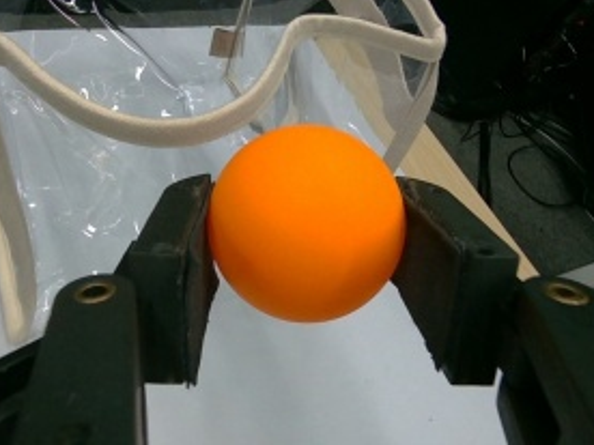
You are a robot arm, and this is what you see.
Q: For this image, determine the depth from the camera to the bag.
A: 41 cm.
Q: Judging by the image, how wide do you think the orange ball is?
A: 4 cm.
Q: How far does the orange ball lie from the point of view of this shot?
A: 8 cm.
